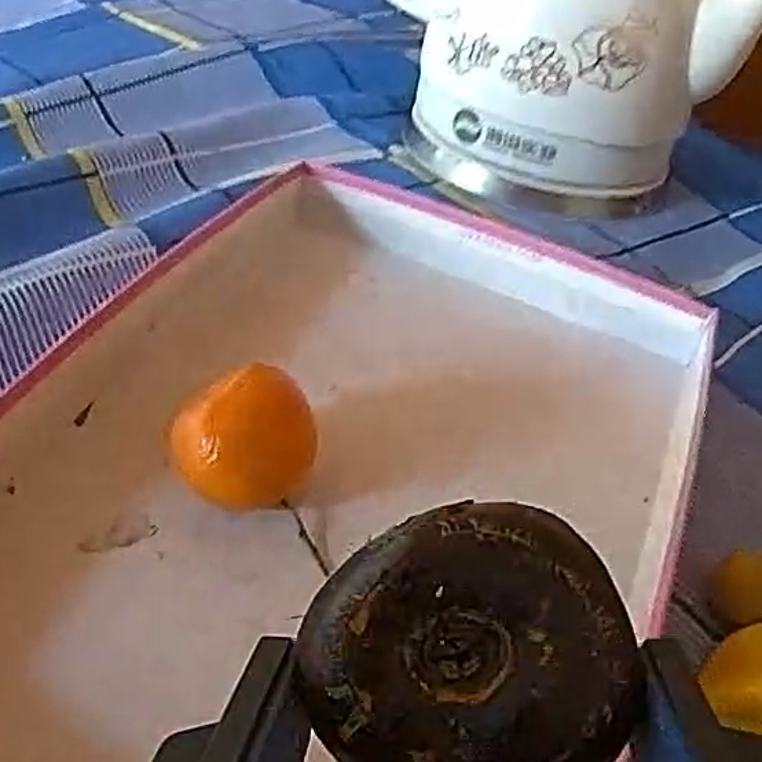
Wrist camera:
Operator: Choose which is wider in reality, the orange seen at (245, 435) or the white kettle.
Robot: the white kettle
Operator: In image coordinates, is the white kettle located right or left of the orange seen at (245, 435)?
Robot: right
Operator: For the orange seen at (245, 435), the stationary target, which direction must the box seen at (685, 421) be moved horizontally in the image?
Robot: left
